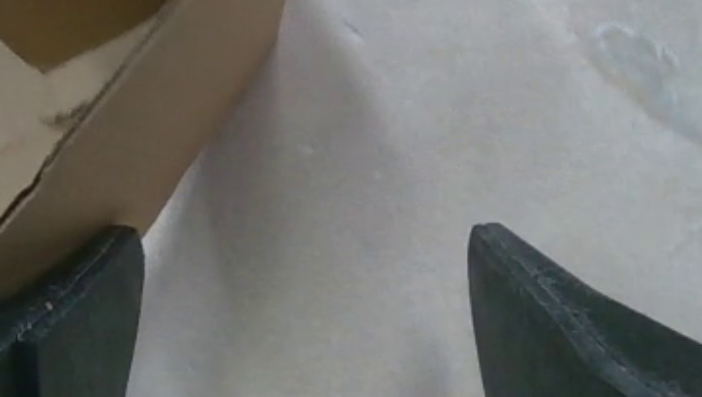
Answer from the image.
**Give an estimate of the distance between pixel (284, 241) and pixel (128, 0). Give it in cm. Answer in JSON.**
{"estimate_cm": 7.9}

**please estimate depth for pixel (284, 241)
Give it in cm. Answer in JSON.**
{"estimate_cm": 18.8}

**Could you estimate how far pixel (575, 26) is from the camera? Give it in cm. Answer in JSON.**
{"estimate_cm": 19.0}

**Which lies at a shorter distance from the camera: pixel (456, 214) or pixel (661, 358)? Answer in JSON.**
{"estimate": "pixel (661, 358)"}

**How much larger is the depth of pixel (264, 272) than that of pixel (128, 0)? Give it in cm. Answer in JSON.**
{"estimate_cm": 6.7}

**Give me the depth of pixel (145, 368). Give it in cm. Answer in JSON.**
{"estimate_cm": 18.7}

